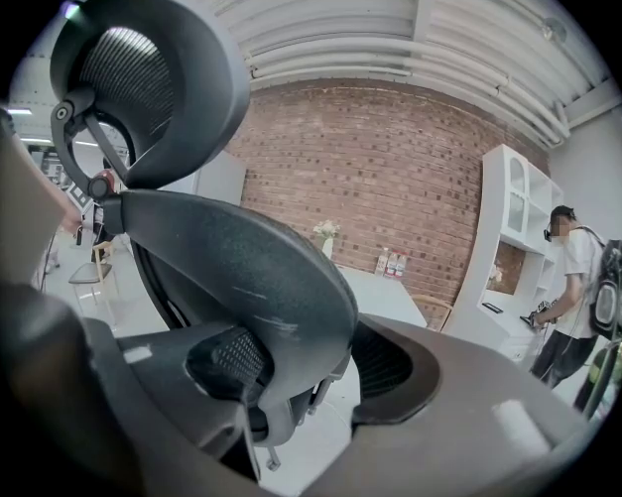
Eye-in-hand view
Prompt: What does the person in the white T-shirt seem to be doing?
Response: They seem to be handling a dark object at the counter of the white cabinet.

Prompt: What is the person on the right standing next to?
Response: A tall white cabinet with shelves

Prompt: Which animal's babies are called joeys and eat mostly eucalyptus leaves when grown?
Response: The koala

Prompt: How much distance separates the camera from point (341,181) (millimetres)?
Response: 1134

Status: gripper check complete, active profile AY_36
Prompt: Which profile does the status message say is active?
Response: The active profile is AY_36.

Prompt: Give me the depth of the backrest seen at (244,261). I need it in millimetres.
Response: 61

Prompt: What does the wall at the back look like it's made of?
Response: It looks like it's made of reddish-brown brick.

